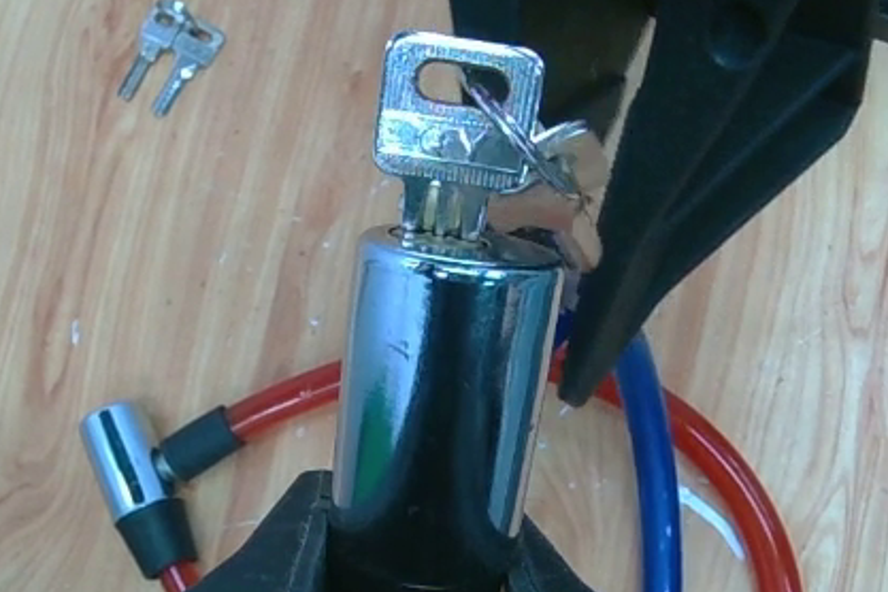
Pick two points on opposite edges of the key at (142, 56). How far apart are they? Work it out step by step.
Real size: about 4.3 cm
Opposite edges: (120, 90), (180, 0)
Size in pixels = sqrt((180 - 120)^2 + (90 - 0)^2) = 108 px
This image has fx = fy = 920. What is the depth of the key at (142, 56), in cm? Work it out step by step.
Distance = focal length * real size / size in pixels = 920 * 4.3 / 108 = 36.6 cm
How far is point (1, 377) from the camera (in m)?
0.358
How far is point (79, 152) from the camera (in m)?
0.367
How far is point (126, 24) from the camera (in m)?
0.372
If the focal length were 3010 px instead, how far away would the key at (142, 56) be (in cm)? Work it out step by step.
Distance = focal length * real size / size in pixels = 3010 * 4.3 / 108 = 119.8 cm
